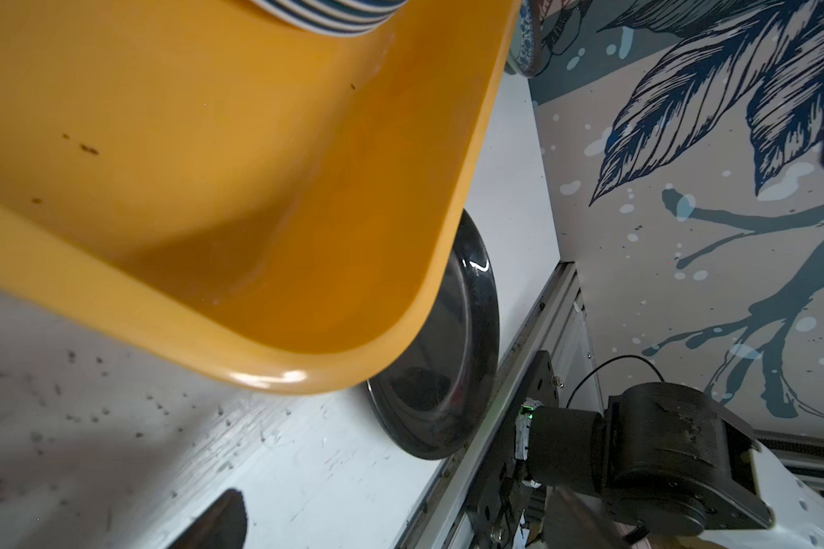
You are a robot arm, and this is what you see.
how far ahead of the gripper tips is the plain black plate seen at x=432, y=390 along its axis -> Approx. 10.9cm.
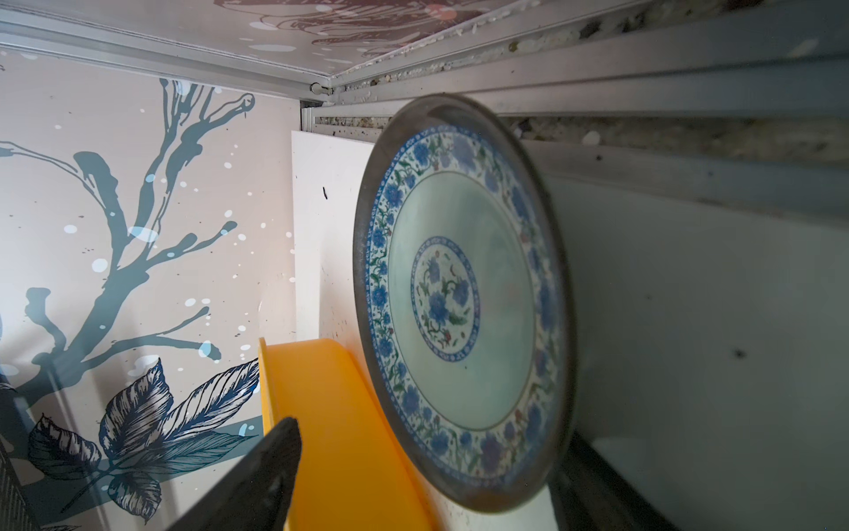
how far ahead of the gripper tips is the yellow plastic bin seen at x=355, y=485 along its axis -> Approx. 3.1cm.
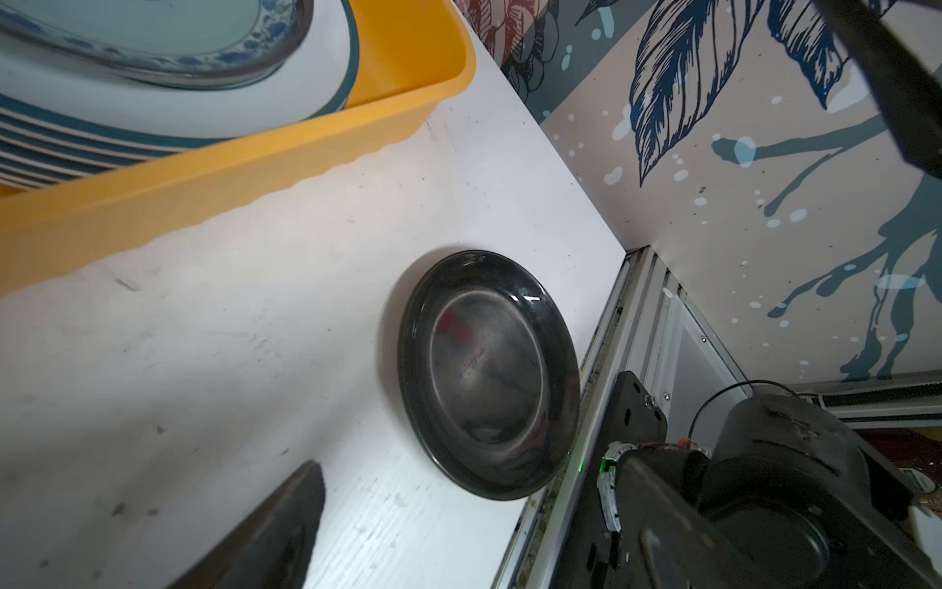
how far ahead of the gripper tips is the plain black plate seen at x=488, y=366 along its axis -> Approx. 11.8cm.
